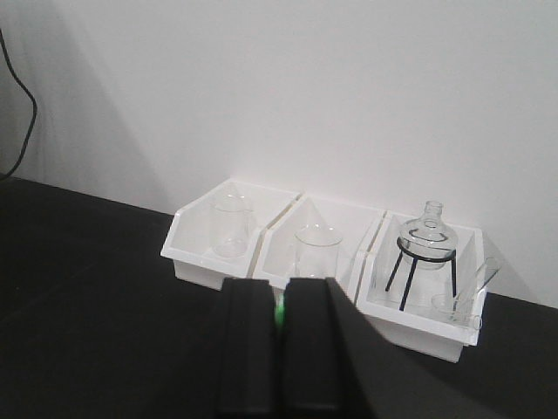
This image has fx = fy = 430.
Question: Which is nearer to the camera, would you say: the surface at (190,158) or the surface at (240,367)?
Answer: The surface at (240,367).

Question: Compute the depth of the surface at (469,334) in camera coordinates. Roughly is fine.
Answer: About 54cm.

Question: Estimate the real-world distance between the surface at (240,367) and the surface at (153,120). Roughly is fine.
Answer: About 87cm.

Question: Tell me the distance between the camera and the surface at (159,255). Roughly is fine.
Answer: About 79cm.

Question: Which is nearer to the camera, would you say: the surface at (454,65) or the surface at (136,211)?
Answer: The surface at (454,65).

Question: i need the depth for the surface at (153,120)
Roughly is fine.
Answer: About 89cm.

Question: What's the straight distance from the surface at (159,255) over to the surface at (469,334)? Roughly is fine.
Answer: About 52cm.

